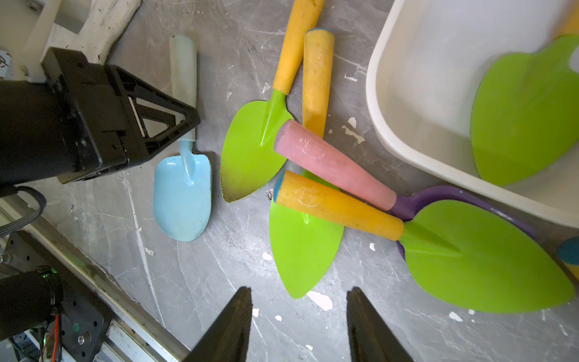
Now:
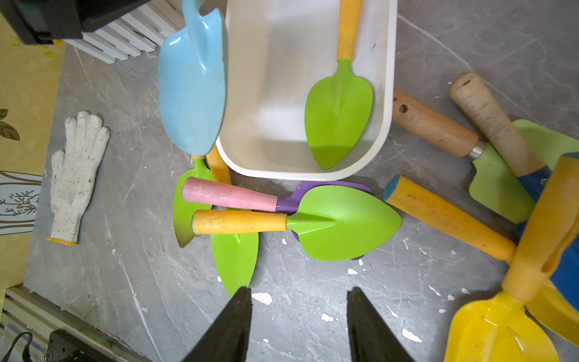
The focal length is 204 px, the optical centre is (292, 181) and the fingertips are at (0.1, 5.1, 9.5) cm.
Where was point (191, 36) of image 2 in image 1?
out of view
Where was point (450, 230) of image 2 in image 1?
out of view
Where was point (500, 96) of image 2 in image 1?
out of view
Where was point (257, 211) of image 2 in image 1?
[367, 204]
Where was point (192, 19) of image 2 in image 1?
out of view
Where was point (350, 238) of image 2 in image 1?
[476, 282]
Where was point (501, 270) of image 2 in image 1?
out of view
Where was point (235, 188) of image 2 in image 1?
[348, 160]
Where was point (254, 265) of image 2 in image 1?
[330, 264]
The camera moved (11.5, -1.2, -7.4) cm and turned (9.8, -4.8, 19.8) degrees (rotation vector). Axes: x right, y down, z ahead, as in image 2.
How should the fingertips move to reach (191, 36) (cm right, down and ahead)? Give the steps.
Match in image 1: out of view, so can't triangulate
Depth ≈ 13.8 cm
Right of the camera ≈ -6.9 cm
Down from the camera ≈ -9.2 cm
From the fingertips = (right, down, depth) − fingertips = (-6.9, -9.2, 13.8) − (0.1, 5.1, 9.5) = (-7.0, -14.3, 4.3) cm
Is that point where the fingertips would close? no
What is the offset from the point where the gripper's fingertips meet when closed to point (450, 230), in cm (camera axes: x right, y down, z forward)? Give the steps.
Match in image 1: out of view, so can't triangulate
Depth ≈ 16.9 cm
Right of the camera ≈ 13.1 cm
Down from the camera ≈ 3.8 cm
From the fingertips = (right, down, depth) − fingertips = (13.1, 3.8, 16.9) − (0.1, 5.1, 9.5) = (13.0, -1.3, 7.4) cm
Is that point where the fingertips would close? no
